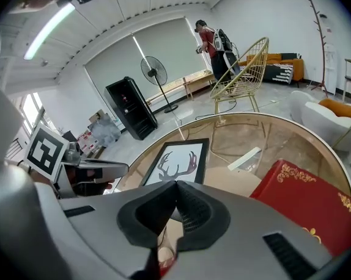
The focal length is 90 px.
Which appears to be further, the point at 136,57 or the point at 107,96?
the point at 136,57

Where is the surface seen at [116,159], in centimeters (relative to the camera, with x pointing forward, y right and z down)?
(151.9, -109.0, 36.6)

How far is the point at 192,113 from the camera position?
1.591 meters

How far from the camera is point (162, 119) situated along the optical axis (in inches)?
78.76

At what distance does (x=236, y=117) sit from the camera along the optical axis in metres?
0.298

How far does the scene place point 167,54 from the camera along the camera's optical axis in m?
2.074

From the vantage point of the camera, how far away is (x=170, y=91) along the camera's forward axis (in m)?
2.537

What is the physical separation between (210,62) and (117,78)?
9.472 ft

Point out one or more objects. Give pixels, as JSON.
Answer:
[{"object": "white strip", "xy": [244, 159]}, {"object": "tan card", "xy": [230, 181]}]

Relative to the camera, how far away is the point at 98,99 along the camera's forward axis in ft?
7.198

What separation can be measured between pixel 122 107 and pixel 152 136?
0.701 metres

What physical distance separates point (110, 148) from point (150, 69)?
7.208 ft

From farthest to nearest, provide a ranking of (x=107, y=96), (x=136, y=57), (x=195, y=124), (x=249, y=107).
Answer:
1. (x=136, y=57)
2. (x=107, y=96)
3. (x=249, y=107)
4. (x=195, y=124)

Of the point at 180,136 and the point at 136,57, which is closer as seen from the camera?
the point at 180,136

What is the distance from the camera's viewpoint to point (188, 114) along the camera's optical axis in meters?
1.618

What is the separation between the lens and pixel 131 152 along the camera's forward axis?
145.8 cm

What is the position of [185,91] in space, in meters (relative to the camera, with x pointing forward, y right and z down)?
(2.555, 0.301, -1.445)

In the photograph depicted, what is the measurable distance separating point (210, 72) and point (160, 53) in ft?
5.290
